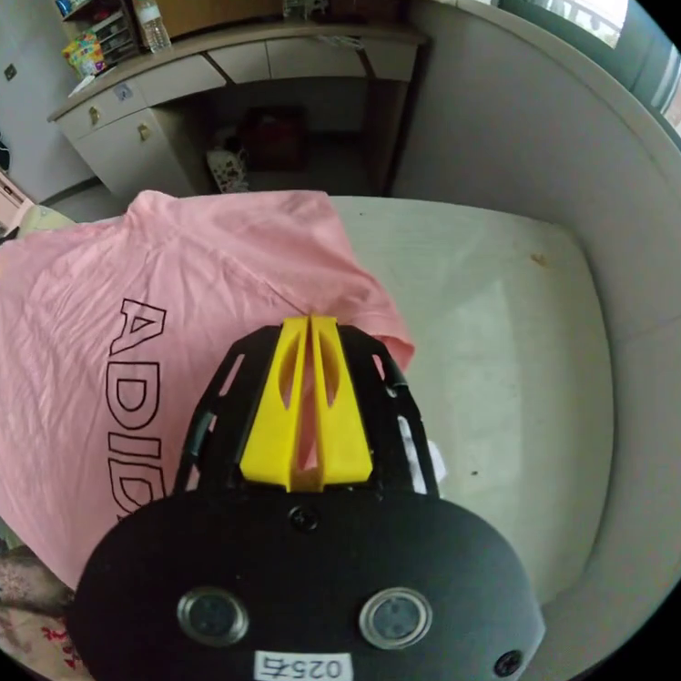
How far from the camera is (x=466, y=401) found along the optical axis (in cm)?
23.2

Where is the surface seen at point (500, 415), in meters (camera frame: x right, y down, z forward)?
(0.163, 0.078, 0.231)

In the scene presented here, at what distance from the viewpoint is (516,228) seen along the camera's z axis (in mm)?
281

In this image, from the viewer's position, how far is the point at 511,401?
0.234 m

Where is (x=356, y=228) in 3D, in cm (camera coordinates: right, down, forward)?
(1.9, -11.8, 25.9)

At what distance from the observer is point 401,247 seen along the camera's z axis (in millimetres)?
258

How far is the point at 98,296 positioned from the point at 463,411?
1.336 ft

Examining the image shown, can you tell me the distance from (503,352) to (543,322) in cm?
8.1

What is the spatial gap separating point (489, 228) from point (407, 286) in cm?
15.0

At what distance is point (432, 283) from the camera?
0.253m

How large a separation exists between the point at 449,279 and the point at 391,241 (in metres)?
0.074

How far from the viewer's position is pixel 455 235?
0.877ft

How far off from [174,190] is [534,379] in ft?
4.639

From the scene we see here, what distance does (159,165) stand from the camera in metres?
0.757

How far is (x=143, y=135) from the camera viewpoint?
0.587 m

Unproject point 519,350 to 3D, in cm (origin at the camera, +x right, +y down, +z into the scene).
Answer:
(19.6, 1.4, 24.6)

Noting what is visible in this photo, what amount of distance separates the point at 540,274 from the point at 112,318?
1.659ft

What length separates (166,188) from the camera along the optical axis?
889 mm
